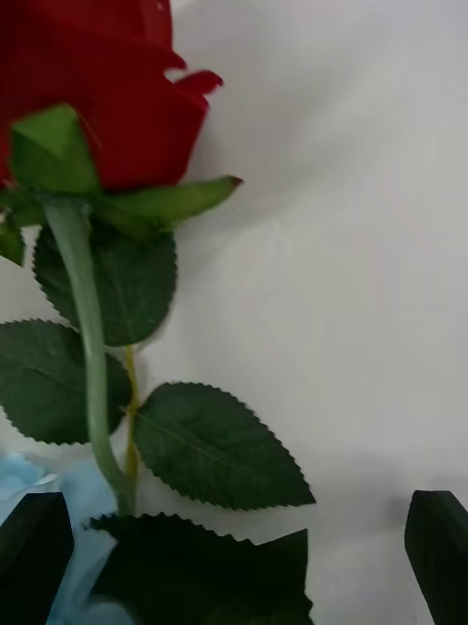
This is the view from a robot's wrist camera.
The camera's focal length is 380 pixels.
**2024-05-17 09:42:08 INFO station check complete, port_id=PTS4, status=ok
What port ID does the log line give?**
The port ID in the log line is PTS4.

**What is the distance between the camera and the surface at (x=229, y=45)? Report lengths in inches. No need to be exact.**
4

**In this picture, how far from the camera is the rose stem at (x=93, y=371)? Report lengths in inches. No need to be exact.**
4

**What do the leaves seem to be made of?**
Fabric or plastic, probably artificial

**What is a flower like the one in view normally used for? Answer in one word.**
Decoration

**What's the z-distance of the surface at (x=440, y=535) from the camera? Report lengths in inches. No need to be exact.**
3

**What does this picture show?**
A red flower with a green stem and dark green leaves lies on a pale surface, with something light blue at the lower left and dark gripper fingers at the bottom edges.

**The surface at (x=69, y=397) — depth? Report lengths in inches. No need to be exact.**
5

